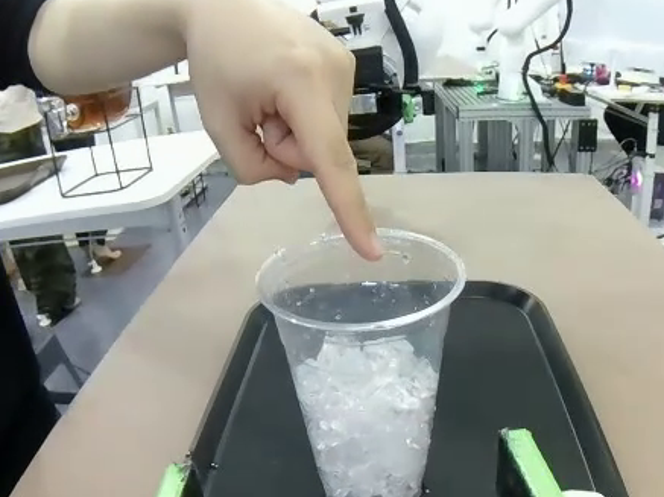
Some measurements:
Query: How far away does the iced cup at (368,388) sit from the point where this was shot (inches)? No need to be exact.
Result: 9 inches
Query: Along the viewing direction, how far away is the spot at (155,87) (inches)? No need to be exact.
Result: 140 inches
Query: From the camera, how far is the spot at (23,447) (inches)? No need to be exact.
Result: 17 inches
Query: How far does the camera sit from the spot at (82,35) (inches)? No need to be exact.
Result: 13 inches
